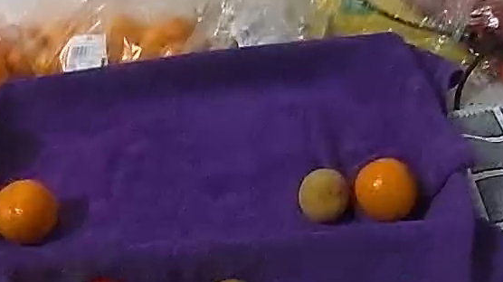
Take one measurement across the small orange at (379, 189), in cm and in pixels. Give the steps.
True size ≈ 3.3 cm
Opposite edges: (354, 189), (417, 189)
Size in the image = 417 - 354 = 63 px
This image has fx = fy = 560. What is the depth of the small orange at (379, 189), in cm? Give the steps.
Distance = focal length × true size / size in the image = 560 × 3.3 / 63 = 29.3 cm
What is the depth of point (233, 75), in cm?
42.0
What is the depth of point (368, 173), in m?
0.286
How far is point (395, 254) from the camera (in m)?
0.242
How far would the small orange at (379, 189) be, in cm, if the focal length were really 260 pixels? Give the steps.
Distance = focal length × true size / size in the image = 260 × 3.3 / 63 = 13.6 cm
